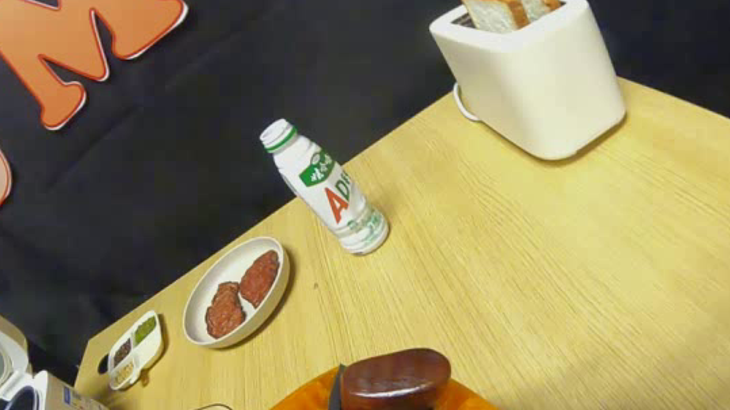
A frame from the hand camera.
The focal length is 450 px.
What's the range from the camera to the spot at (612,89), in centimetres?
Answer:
35.3 cm
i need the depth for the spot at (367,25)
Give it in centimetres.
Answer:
66.6 cm
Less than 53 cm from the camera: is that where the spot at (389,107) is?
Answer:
No
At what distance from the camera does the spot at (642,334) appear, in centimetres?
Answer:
24.2 cm
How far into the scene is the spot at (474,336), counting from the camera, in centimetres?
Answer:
33.7 cm
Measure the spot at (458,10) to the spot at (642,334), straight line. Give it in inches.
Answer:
17.1 in
